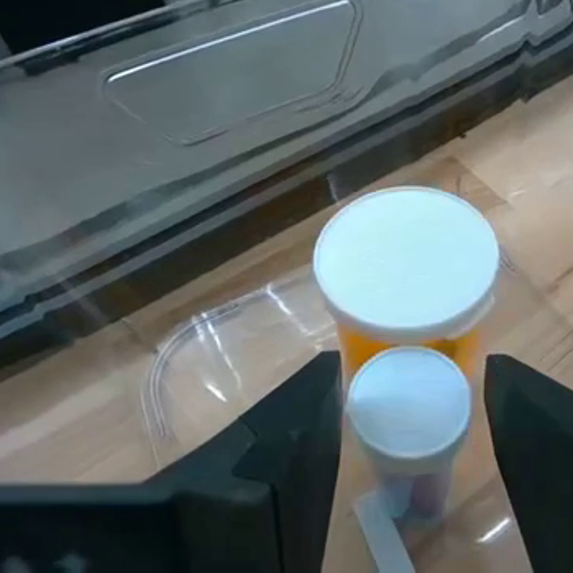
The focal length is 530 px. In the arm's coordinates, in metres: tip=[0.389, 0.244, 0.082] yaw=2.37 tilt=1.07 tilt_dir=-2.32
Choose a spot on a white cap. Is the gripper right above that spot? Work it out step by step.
White cap: pixel (407, 275)
Where the gripper would land: (416, 375)
Gap right in the picture ≈ -0.001 m
Gap up in the picture ≈ 0.025 m
Picture right, in the arm's axes = (cos(yaw), sin(yaw)) = (cos(2.37), sin(2.37)) = (-0.717, 0.697)
Picture up, in the arm's axes = (-sin(yaw), cos(yaw)) = (-0.697, -0.717)
Move = gap right · picture right + gap up · picture up = -0.001 · (-0.717, 0.697) + 0.025 · (-0.697, -0.717) = (-0.017, -0.019) m
Goal = tip + move = (0.389, 0.244) + (-0.017, -0.019) = (0.372, 0.225) m
Distance to move = √((-0.017)² + (-0.019)²) = 0.025 m
Lined up (within 0.02 m)? 0.025 ≥ 0.02, so no
